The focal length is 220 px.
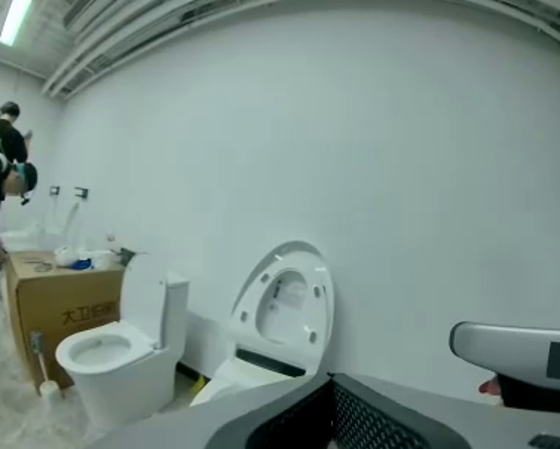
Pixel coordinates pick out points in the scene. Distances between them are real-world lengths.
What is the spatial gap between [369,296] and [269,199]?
2.175 feet

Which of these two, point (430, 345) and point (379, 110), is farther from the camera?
point (379, 110)

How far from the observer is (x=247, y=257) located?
114.2 cm

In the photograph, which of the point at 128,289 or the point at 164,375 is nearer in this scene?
the point at 164,375

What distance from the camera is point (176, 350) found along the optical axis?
1.007 metres

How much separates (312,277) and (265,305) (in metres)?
0.241

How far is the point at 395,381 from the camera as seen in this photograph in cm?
75.5

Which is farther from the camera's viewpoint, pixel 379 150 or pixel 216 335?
pixel 216 335

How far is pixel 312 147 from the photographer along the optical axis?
1083mm

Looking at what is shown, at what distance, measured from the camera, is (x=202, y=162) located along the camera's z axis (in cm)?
136.3

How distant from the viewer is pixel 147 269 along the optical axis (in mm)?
1029

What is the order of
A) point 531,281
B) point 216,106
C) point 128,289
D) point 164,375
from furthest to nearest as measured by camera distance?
point 216,106 > point 128,289 > point 164,375 > point 531,281

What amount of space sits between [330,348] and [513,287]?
2.901 feet

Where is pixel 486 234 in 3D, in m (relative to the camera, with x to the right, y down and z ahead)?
(0.860, 0.008, 0.702)

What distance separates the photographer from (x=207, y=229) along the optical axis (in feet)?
4.179

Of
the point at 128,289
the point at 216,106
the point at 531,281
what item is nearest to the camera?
the point at 531,281

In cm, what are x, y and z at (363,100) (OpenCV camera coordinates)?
(38.3, -63.1, 101.8)

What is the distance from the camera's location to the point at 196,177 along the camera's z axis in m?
1.364

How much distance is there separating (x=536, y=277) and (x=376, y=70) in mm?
1278

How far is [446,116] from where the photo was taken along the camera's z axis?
2.764 ft

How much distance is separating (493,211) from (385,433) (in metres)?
1.098

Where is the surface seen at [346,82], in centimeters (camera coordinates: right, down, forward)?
(31.3, -75.3, 106.7)

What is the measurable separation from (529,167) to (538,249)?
390 mm
